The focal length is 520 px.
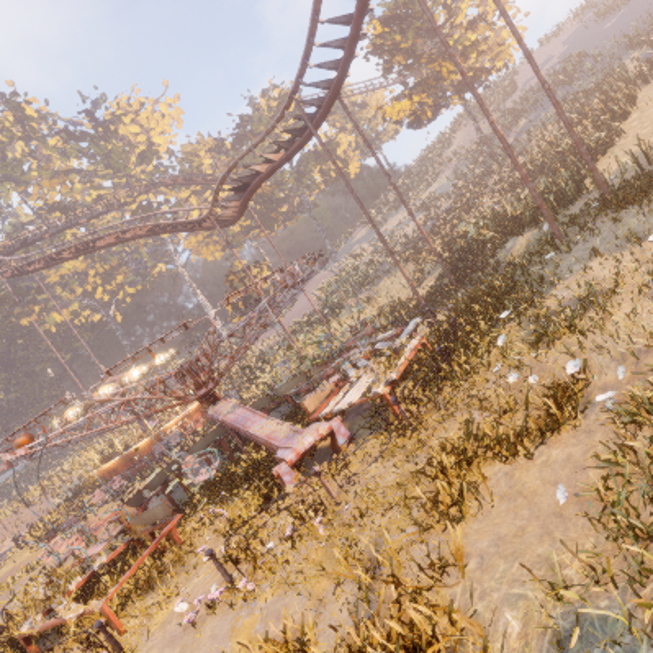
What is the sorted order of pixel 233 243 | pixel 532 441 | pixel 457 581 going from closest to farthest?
1. pixel 457 581
2. pixel 532 441
3. pixel 233 243

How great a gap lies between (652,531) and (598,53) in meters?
50.6

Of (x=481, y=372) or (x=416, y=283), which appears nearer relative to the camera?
(x=481, y=372)

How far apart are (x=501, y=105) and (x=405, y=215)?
50.6 ft

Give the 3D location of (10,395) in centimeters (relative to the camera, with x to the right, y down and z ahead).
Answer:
(-3611, 786, 6518)

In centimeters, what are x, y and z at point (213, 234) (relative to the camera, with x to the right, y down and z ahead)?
(-1425, -1201, 6980)

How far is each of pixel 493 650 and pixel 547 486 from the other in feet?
6.83

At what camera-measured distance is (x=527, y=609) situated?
167 inches

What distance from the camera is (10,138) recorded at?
65.4 metres

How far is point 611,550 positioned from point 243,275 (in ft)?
144

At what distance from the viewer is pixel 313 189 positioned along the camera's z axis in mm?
57888

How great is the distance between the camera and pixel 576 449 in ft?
20.3

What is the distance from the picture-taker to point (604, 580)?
3786 millimetres

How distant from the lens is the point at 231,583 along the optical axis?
8370 mm

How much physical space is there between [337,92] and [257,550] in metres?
16.3

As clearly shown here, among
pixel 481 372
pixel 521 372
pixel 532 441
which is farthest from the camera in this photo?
pixel 481 372

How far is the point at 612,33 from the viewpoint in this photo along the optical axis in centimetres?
4369

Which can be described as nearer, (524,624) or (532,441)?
(524,624)

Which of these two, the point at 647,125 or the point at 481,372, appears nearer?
the point at 481,372

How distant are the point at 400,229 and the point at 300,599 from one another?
46.6 meters

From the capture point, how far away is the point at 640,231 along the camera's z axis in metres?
10.6

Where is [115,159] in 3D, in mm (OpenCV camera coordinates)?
(-23473, -18997, 61770)

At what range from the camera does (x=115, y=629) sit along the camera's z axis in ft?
31.3
